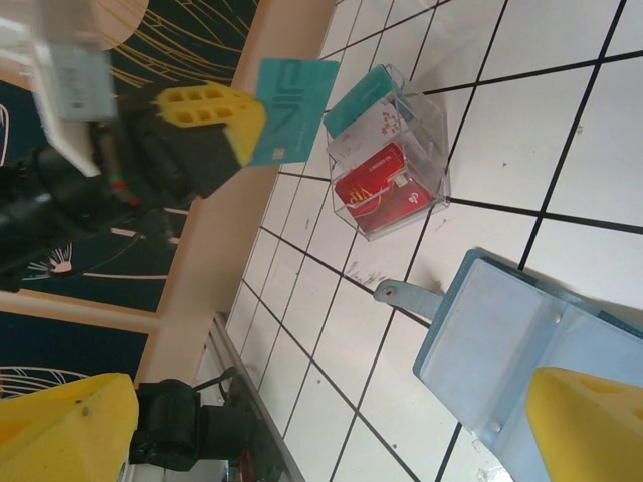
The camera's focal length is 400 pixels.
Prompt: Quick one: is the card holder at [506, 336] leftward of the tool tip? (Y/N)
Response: N.

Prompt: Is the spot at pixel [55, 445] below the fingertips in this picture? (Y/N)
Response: Y.

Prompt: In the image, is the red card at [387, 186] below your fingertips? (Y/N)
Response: N.

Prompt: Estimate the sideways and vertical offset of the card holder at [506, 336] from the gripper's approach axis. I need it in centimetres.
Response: Right 10.9 cm, down 8.2 cm.

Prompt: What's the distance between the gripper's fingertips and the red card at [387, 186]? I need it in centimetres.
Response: 26.4 cm.

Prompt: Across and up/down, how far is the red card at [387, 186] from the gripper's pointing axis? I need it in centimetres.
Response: Right 5.3 cm, down 3.3 cm.

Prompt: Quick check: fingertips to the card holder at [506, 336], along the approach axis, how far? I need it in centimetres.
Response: 12.0 cm.

